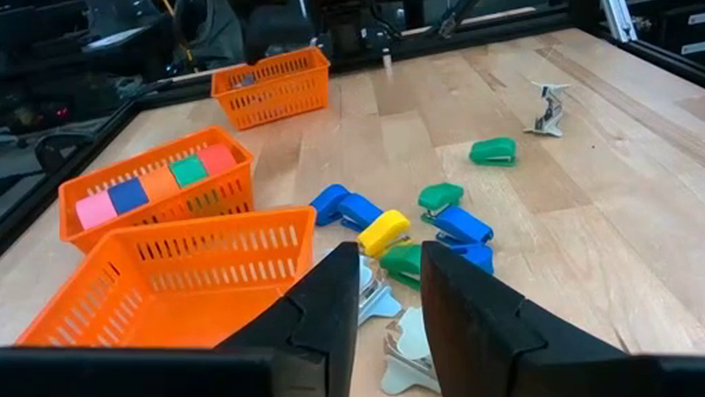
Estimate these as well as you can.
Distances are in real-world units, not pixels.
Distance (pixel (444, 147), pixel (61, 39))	2275 mm
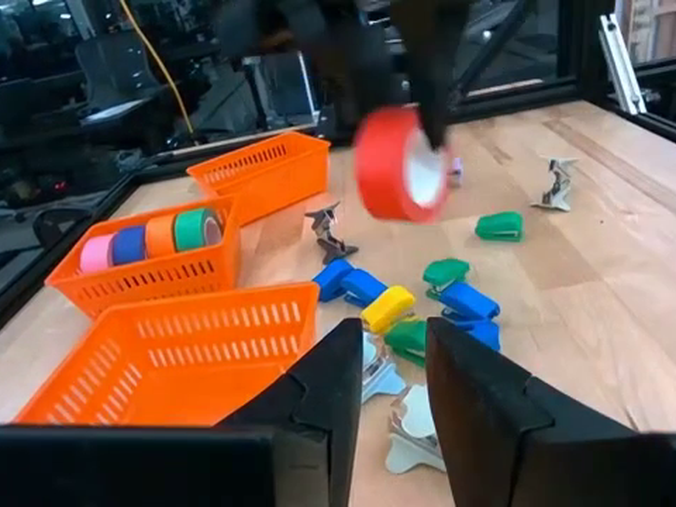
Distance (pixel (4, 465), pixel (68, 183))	3293 mm
